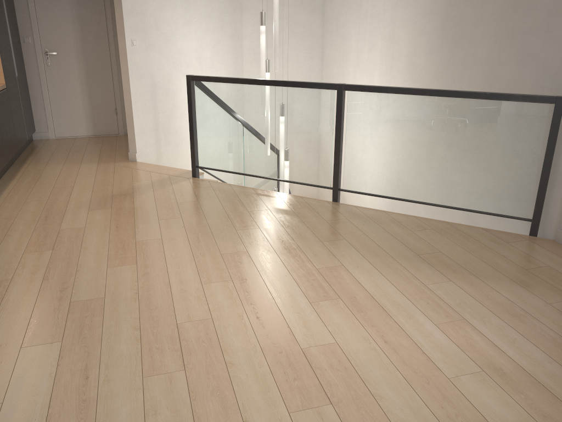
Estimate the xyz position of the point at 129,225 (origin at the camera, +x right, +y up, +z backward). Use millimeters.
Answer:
(-1160, -107, -3722)

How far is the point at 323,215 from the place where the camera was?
155 inches

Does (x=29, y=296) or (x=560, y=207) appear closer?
(x=29, y=296)

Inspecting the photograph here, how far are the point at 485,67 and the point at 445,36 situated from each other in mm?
650

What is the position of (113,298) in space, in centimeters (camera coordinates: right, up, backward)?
(-93, -48, -271)

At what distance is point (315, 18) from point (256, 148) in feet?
11.6

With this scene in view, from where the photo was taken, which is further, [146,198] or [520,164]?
[146,198]

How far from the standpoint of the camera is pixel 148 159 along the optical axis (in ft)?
18.6

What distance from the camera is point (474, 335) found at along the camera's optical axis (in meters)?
2.39

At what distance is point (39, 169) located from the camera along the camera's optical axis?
5179 mm

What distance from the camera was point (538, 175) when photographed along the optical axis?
141 inches

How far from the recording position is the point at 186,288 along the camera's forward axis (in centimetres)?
281

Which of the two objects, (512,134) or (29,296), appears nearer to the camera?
(29,296)

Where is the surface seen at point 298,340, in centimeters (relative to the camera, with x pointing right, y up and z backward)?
(9, -63, -234)

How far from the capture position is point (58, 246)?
3348 mm

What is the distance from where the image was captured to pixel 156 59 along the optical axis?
5.50m

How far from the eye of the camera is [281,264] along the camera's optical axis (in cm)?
311

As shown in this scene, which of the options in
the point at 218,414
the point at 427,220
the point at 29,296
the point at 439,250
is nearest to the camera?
the point at 218,414

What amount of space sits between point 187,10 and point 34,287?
13.6ft

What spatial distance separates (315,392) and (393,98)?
98.2 inches

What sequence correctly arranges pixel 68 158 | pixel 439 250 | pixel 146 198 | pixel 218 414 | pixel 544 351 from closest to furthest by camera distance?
pixel 218 414 → pixel 544 351 → pixel 439 250 → pixel 146 198 → pixel 68 158

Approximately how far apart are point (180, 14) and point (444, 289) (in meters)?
4.54

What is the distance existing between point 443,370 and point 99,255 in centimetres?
223
